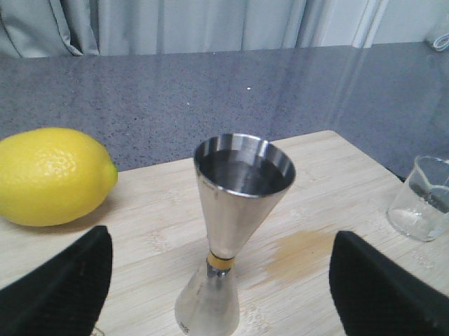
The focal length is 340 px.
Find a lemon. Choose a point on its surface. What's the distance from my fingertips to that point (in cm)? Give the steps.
Where the fingertips would meet: pixel (223, 251), depth: about 11.6 cm
Lemon: pixel (58, 173), depth: about 21.7 cm
Forward = object depth - fingertip depth = 21.7 - 11.6 = 10.1 cm
Right of the fingertips: about -10.3 cm
Down from the fingertips: about -2.1 cm
Distance = sqrt(forward^2 + right^2 + down^2) = sqrt(10.1^2 + (-10.3)^2 + (-2.1)^2) = 14.6 cm
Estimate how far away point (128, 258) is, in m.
0.239
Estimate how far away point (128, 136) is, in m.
0.395
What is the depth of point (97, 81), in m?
0.493
